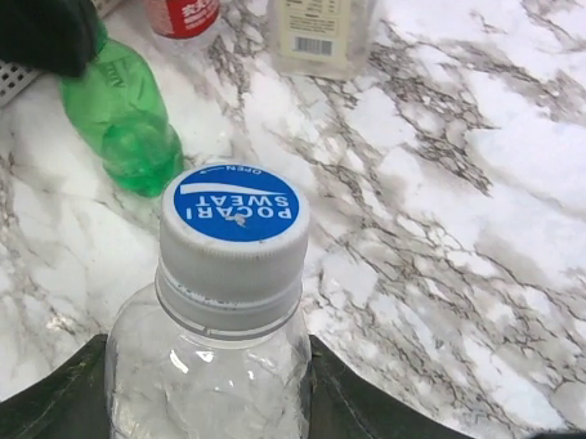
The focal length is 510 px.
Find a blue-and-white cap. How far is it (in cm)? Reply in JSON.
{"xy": [233, 220], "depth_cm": 9.2}
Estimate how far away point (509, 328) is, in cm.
33.3
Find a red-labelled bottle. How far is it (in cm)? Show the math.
Position in the image: (179, 1)
Edges: (146, 7), (219, 7)
Size in pixels = 219 - 146 = 73 px
Real size ≈ 6.0 cm
Depth = focal length × real size / size in pixels = 510 × 6.0 / 73 = 41.9 cm
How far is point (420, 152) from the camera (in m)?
0.382
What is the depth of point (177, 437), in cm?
11.7
